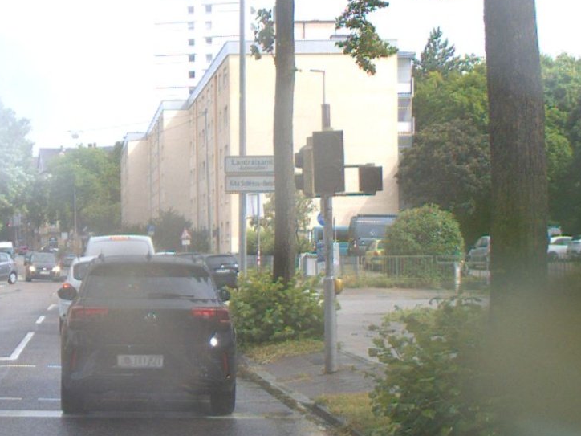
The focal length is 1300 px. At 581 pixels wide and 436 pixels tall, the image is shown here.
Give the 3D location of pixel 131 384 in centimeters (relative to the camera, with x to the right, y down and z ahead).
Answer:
(-151, 151, 1222)

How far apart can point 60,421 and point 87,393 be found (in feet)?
1.18

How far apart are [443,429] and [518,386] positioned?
0.59 metres

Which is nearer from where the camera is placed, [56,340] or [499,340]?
[499,340]

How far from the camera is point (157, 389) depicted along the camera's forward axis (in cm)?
1228

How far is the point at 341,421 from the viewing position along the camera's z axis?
12295mm

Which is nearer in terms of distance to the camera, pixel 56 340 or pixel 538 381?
pixel 538 381

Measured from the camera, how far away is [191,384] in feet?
40.4

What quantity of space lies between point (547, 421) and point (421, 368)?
0.94 meters

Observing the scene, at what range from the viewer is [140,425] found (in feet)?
39.8

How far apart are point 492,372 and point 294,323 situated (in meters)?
11.5

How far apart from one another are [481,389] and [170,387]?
3.98m

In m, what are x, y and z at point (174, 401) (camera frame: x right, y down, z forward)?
(-1.10, 1.66, 12.25)

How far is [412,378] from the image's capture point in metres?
9.27

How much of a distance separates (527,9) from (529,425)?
285 centimetres

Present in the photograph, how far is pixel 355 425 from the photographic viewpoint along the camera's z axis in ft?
38.2

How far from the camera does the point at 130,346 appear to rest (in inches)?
482

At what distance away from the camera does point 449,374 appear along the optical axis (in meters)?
9.25

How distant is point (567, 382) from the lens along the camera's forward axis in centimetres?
910

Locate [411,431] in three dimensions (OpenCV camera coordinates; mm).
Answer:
(889, 1518, 9803)
